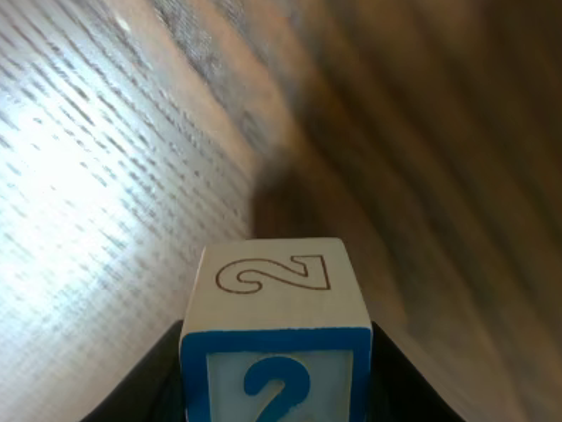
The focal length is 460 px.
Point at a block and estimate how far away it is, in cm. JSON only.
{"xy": [276, 337], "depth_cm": 7.1}
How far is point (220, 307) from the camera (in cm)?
7.6
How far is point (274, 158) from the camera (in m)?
0.11
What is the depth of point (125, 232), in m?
0.12
